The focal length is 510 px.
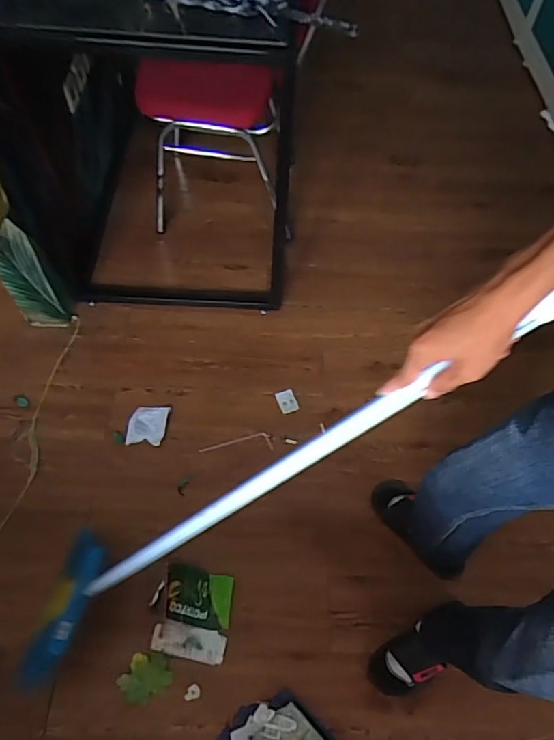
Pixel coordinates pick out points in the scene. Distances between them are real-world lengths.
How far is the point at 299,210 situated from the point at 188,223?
1.354 ft

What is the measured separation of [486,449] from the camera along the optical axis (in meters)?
0.711

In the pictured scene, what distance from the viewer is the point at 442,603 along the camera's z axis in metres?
1.201

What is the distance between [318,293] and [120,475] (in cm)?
86.2

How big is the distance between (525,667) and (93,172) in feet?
6.175

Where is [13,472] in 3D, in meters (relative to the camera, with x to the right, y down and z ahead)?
(-0.704, 0.275, 1.369)

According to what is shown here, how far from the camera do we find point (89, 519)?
129.5 cm

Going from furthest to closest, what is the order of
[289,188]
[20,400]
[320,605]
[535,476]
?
[289,188]
[20,400]
[320,605]
[535,476]

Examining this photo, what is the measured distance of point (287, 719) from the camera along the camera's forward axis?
1.043 metres

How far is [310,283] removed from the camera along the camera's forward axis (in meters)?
1.767

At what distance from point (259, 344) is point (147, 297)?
40.7cm

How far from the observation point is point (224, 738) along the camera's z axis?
1.037m

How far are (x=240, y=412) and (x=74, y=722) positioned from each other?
824mm

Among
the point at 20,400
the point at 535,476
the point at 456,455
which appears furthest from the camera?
the point at 20,400

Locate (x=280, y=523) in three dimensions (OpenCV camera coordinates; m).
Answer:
(0.010, 0.392, 1.284)

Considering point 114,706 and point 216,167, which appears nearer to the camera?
point 114,706

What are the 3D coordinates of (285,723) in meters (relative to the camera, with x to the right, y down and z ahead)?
(0.018, 0.745, 1.038)

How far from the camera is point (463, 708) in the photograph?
1.104 m

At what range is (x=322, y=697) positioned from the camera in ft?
3.601

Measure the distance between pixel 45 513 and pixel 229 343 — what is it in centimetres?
70.5

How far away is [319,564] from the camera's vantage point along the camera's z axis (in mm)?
1247

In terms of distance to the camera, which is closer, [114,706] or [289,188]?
[114,706]

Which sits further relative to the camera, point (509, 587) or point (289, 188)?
point (289, 188)
